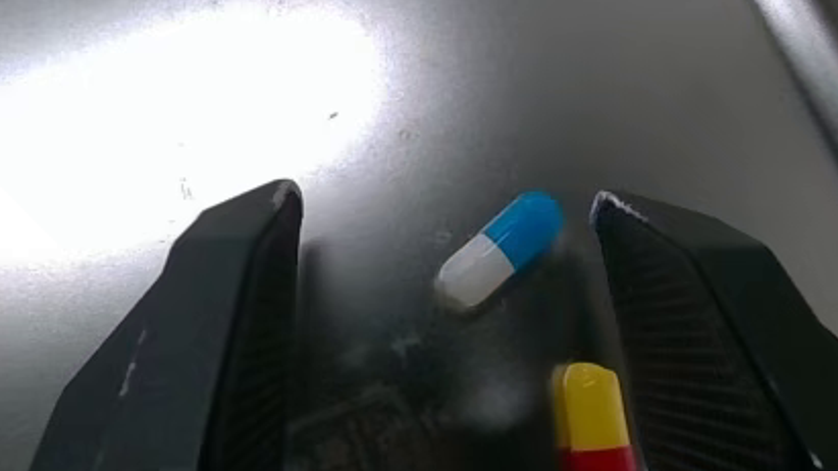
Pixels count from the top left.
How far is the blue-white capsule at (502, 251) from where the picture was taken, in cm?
11.2 centimeters

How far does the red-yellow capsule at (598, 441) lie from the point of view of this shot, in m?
0.101 meters

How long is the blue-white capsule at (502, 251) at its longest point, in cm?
2.1 centimeters

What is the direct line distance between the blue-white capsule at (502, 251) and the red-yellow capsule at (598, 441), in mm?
28 millimeters

